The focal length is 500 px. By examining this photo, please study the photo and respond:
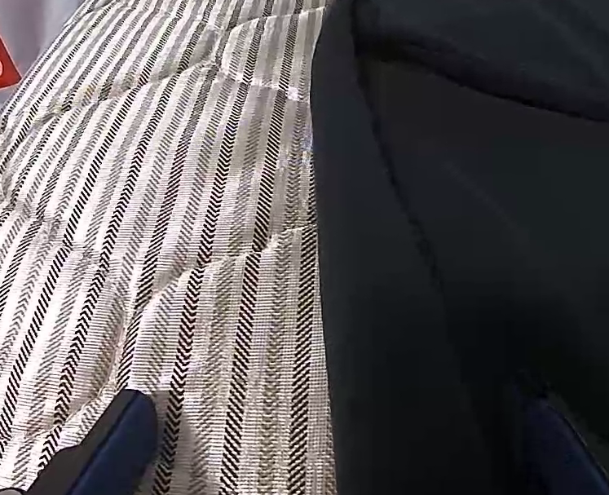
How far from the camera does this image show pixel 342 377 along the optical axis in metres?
0.108

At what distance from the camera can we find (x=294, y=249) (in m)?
0.142

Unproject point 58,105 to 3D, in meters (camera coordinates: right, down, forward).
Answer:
(-0.107, -0.061, 0.193)

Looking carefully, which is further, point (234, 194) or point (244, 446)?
point (234, 194)

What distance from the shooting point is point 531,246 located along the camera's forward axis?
136 millimetres

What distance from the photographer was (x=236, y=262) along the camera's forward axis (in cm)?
14.0

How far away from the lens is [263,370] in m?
0.120

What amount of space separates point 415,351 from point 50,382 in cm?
9.3

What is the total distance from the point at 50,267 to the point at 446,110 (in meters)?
0.142

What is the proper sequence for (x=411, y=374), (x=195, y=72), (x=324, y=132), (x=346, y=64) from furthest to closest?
(x=195, y=72)
(x=346, y=64)
(x=324, y=132)
(x=411, y=374)

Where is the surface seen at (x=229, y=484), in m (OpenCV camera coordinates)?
(-0.017, 0.052, 0.102)

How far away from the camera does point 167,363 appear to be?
0.121 m

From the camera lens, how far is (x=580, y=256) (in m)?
0.135

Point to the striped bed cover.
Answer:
[157, 183]

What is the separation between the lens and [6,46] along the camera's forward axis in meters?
0.338

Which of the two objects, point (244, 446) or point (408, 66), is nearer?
point (244, 446)

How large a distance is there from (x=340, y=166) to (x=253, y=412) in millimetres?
69

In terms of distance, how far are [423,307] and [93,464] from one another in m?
0.080
